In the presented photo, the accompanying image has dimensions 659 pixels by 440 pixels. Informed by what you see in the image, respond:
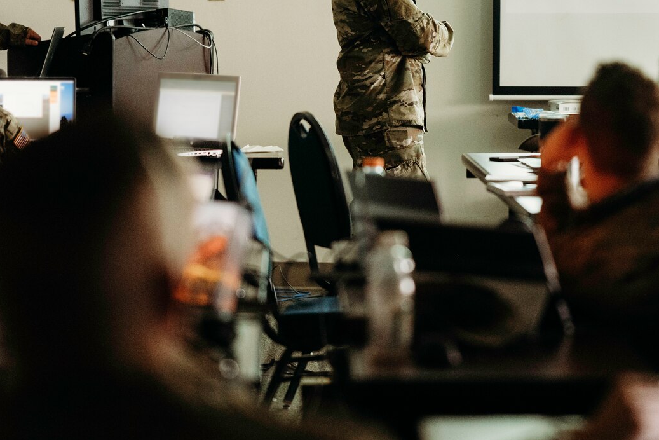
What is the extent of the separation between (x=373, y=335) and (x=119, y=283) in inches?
64.1

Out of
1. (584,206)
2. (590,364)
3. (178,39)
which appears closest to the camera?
(590,364)

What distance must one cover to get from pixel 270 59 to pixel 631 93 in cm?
723

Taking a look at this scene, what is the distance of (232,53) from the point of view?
1092 centimetres

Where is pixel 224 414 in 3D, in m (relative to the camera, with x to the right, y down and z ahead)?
(-0.06, 0.11, 1.31)

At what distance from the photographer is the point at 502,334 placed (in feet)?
10.5

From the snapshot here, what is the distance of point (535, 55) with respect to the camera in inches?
424

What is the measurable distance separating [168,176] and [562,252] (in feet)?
7.17

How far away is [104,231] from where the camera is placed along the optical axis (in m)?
1.44

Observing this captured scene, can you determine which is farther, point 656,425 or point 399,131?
point 399,131

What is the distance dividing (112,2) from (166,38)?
264mm

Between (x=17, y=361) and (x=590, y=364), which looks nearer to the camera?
(x=17, y=361)

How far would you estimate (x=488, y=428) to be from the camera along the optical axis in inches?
111

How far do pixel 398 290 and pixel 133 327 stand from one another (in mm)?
1688

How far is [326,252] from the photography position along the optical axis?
441 inches

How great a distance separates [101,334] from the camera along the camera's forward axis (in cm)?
143

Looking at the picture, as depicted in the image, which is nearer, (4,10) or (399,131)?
(399,131)

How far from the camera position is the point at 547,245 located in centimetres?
357

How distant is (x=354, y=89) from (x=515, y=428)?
584 centimetres

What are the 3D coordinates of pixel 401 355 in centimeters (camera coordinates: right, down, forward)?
(9, 18, 298)

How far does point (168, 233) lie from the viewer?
1493mm

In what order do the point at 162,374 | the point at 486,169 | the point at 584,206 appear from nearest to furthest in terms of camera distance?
the point at 162,374 < the point at 584,206 < the point at 486,169

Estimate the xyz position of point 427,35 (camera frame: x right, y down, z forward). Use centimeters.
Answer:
(35, -66, 822)
